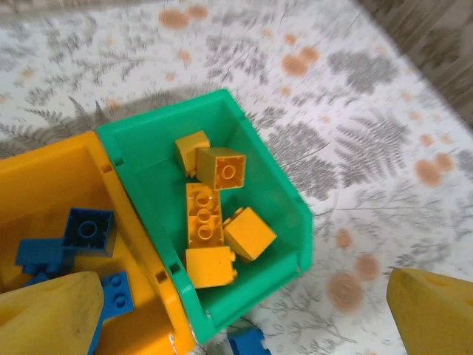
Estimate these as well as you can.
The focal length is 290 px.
claw alignment to the blue brick located at (245,343) = right 0.3 centimetres, then down 14.6 centimetres
lateral correction for the orange lego located at (209,265) = left
remaining fingertip advance to the blue brick located at (245,343) = 7.8 centimetres
forward gap from fingertips along the approach axis to the orange lego located at (209,265) = 11.5 centimetres
lateral move to align with the yellow lego located at (248,236) = right 0.6 centimetres
